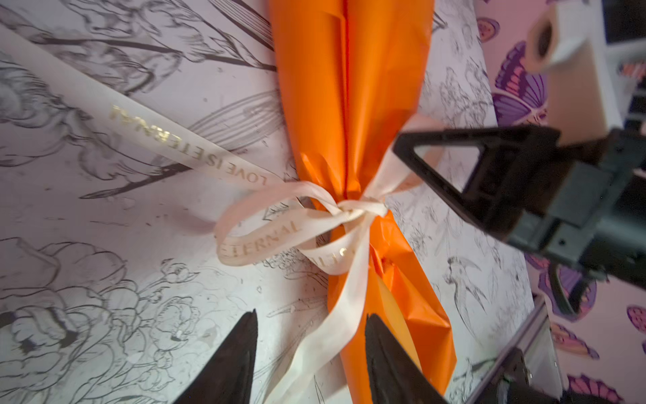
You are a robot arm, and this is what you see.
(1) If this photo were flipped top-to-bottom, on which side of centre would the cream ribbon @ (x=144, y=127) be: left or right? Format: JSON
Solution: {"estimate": "left"}
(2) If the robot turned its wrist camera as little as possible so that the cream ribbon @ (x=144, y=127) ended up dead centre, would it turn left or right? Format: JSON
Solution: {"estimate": "left"}
